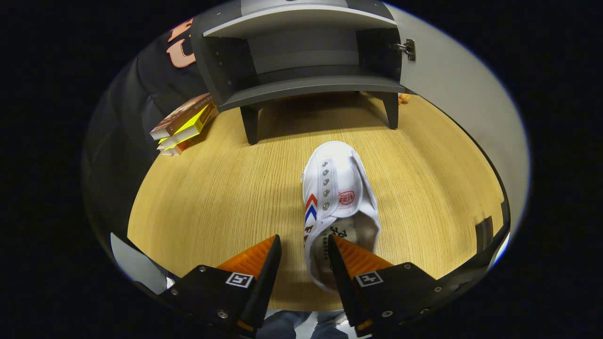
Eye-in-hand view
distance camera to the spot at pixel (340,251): 4.4in.
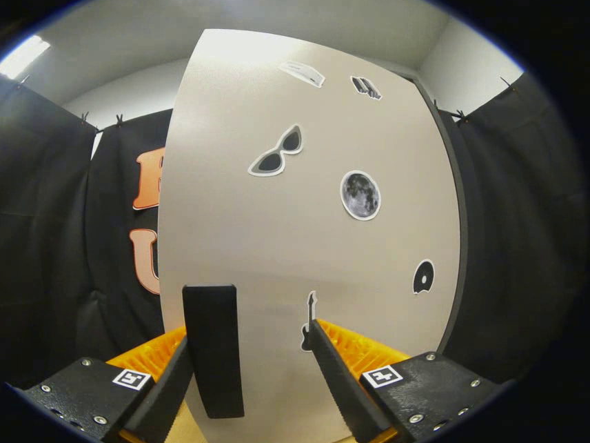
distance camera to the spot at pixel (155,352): 3.4in.
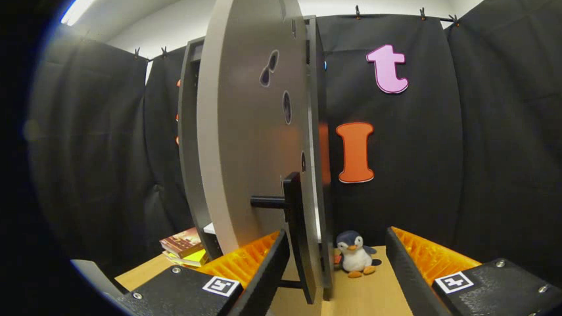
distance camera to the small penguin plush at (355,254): 27.2in.
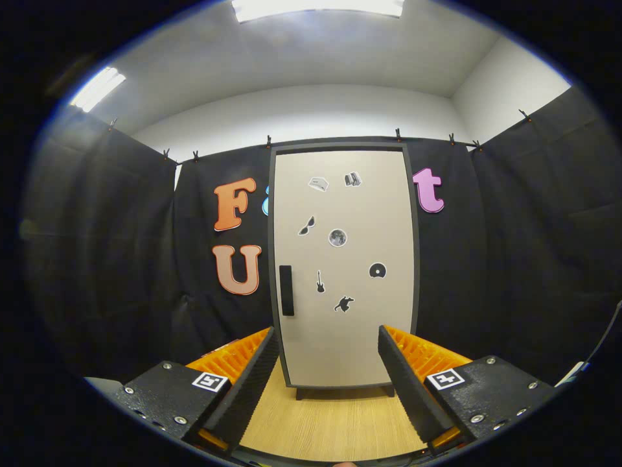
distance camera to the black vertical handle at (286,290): 17.3in.
